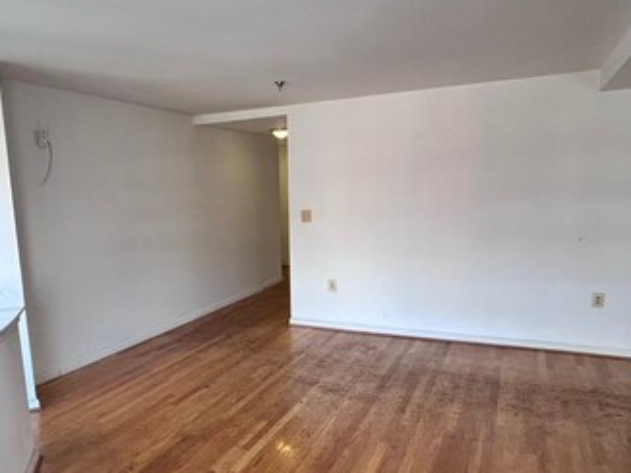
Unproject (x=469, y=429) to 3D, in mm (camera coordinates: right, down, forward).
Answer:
(903, 1182, 2992)

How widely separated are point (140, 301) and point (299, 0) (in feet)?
10.8

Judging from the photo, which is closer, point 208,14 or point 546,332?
point 208,14

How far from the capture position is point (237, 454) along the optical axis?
8.41 ft

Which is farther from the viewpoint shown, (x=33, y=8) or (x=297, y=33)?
(x=297, y=33)

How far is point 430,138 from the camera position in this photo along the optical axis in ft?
15.4

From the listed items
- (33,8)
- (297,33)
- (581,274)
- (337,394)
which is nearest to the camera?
(33,8)

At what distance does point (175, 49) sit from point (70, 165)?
1555mm

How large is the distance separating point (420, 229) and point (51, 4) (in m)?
3.50

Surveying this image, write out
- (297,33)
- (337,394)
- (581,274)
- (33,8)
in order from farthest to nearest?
(581,274)
(337,394)
(297,33)
(33,8)

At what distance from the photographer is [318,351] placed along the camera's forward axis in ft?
14.5

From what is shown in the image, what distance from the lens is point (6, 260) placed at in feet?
9.78

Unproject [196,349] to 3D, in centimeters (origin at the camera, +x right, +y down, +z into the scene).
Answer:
(-114, 108, 439)

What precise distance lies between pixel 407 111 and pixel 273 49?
1.93 metres

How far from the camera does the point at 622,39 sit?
3.34m

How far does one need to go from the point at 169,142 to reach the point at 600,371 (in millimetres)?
4375

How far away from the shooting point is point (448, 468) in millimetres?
2537

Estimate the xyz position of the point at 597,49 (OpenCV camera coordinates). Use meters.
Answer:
(1.75, -1.15, 3.56)

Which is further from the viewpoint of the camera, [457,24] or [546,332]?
[546,332]

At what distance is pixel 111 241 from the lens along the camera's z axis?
169 inches

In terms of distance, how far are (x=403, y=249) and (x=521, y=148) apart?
4.18 feet

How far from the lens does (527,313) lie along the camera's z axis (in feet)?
14.9

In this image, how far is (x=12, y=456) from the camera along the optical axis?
2038mm
